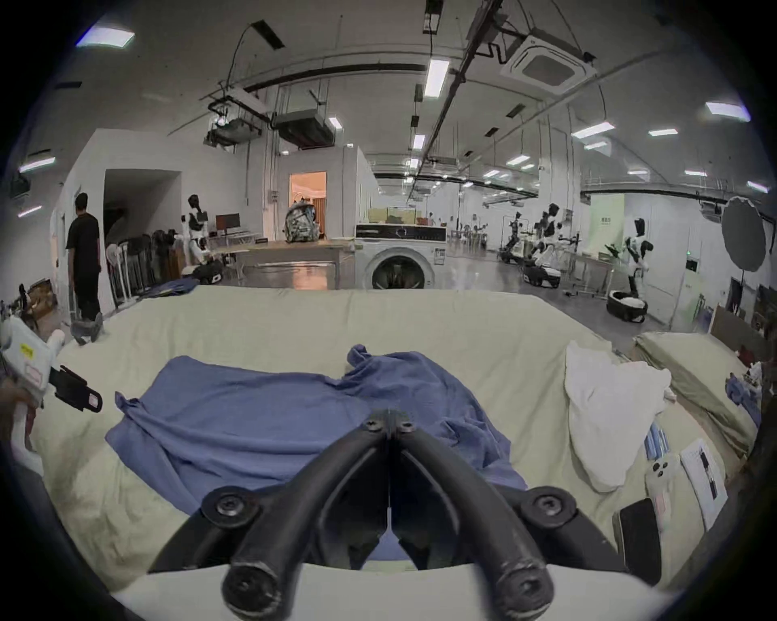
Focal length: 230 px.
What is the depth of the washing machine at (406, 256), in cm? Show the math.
Actual size ≈ 57.7 cm
Edge pixels: (355, 256), (444, 256)
Size in pixels = 444 − 355 = 89 px
Distance = focal length × actual size / size in pixels = 230 × 57.7 / 89 = 149.1 cm
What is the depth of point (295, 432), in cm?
29.4
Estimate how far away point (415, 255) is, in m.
1.43
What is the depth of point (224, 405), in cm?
31.4
